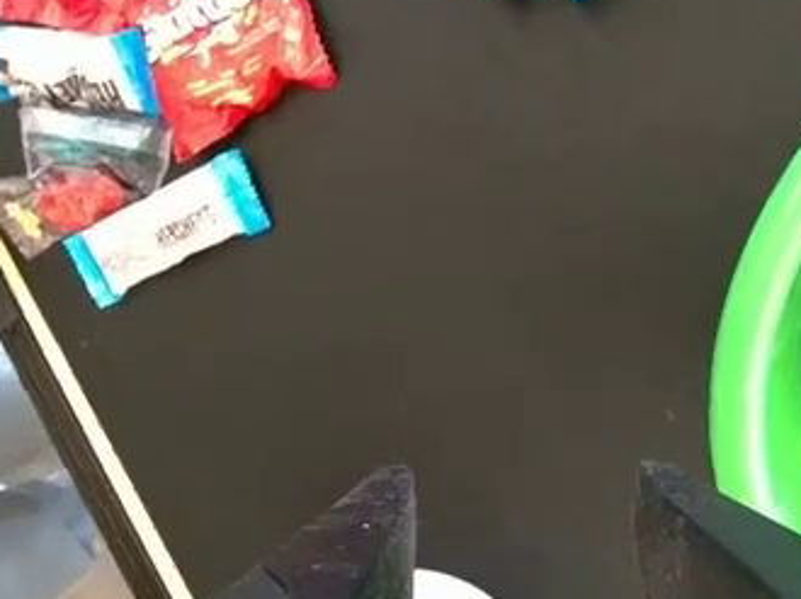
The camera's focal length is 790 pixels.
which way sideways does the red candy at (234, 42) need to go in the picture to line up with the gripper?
right

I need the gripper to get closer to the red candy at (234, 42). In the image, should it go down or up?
up

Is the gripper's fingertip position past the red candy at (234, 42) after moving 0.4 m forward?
yep

